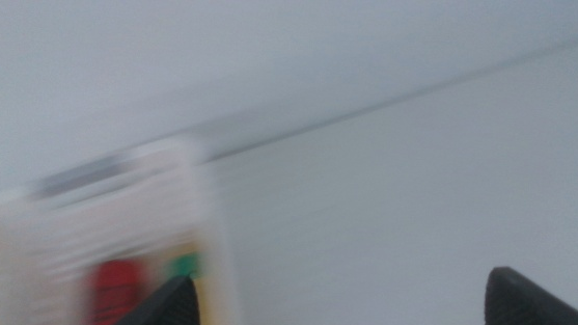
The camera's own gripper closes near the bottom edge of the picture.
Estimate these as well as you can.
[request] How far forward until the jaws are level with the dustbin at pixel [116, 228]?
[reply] About 28.8 cm, forward only.
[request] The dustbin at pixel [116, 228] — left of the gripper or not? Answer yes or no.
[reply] yes
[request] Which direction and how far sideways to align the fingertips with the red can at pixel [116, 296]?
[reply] 19.7 cm left.
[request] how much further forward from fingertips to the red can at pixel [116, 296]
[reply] Estimated 27.4 cm.
